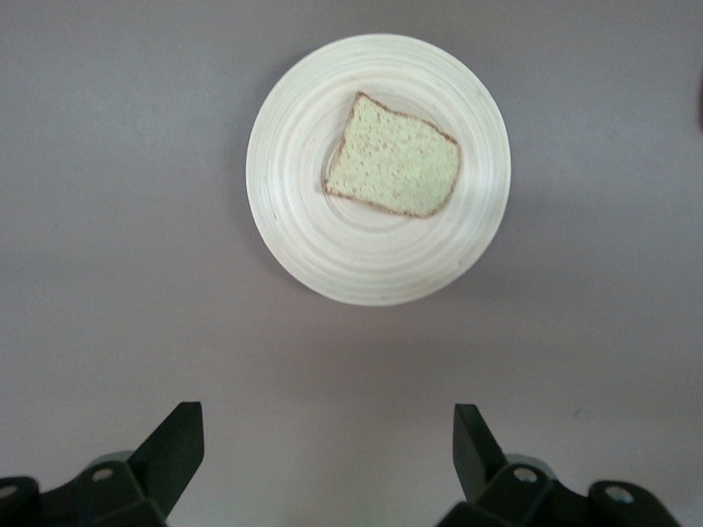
Direction to move the gripper sideways, away from the bread: left.
As viewed by the camera, the plate @ column 359, row 255 sits, relative to the gripper fingers, on the right.
Sliding the bread over to the plate @ column 359, row 255 would move it in the image in this vertical direction: down.
